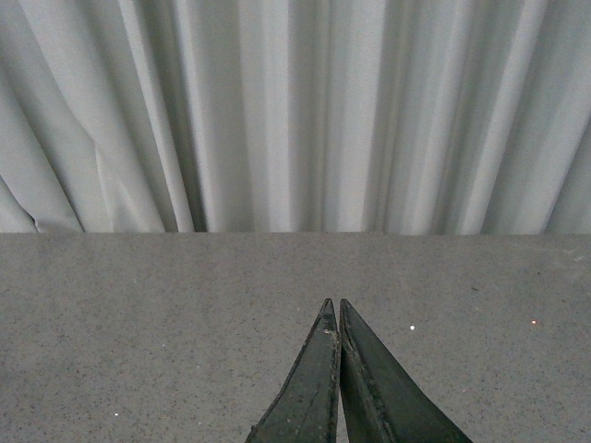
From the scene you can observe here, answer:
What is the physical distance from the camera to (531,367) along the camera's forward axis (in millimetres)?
420

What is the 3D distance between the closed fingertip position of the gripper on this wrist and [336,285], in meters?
0.454

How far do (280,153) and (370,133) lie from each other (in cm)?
15.2

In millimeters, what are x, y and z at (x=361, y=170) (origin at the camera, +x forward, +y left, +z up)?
(627, -112, 95)

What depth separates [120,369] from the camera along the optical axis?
1.380ft

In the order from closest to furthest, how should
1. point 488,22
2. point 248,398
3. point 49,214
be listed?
1. point 248,398
2. point 488,22
3. point 49,214

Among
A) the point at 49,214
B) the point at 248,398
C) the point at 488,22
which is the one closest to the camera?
the point at 248,398

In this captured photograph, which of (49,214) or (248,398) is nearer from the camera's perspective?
(248,398)

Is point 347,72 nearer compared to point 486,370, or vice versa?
point 486,370

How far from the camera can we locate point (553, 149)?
60.5cm

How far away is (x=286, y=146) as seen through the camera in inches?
23.77

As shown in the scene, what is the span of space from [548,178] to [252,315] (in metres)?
0.552

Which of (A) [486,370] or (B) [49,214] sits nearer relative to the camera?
(A) [486,370]

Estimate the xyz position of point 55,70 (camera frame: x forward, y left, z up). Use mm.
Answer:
(510, 336, 218)

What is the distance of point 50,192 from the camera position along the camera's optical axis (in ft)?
2.086

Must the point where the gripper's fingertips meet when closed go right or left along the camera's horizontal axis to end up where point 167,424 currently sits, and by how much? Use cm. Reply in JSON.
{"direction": "left", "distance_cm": 13.6}

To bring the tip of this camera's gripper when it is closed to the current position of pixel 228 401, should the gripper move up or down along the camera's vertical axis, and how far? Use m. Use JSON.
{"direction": "down", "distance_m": 0.163}

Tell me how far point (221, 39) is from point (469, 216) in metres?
0.518

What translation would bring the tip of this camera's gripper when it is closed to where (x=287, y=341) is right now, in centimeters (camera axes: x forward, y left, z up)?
(35.3, 1.8, -12.1)

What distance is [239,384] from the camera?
0.403 metres

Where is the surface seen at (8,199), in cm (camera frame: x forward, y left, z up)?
(64.6, 50.9, 4.6)

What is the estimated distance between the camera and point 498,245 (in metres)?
0.642

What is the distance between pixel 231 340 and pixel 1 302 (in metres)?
0.349

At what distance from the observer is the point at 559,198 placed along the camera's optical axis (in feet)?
2.209

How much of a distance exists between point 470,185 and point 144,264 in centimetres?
57.4

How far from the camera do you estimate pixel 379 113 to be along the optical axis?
58.0 centimetres

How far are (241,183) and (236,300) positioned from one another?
0.824 feet
